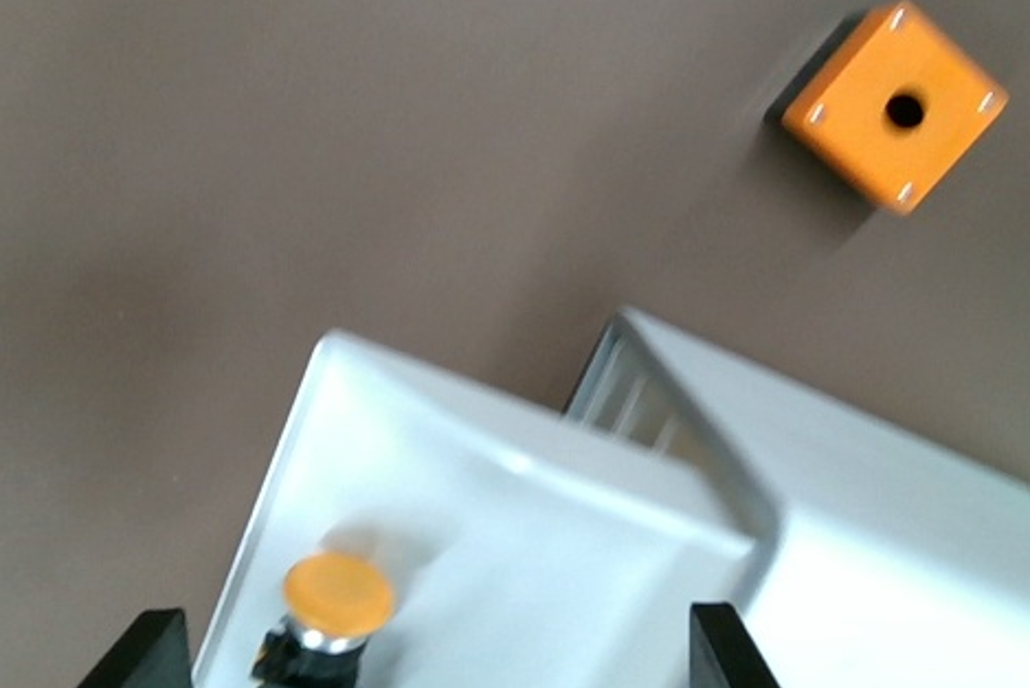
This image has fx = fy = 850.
Would shoving the orange cap at pixel <341, 594> leftward bring it closer to the middle of the picture? No
With the camera turning leftward, would whatever is at the centre of the current view leave the shot earlier or later than the orange cap at pixel <341, 594>? Earlier
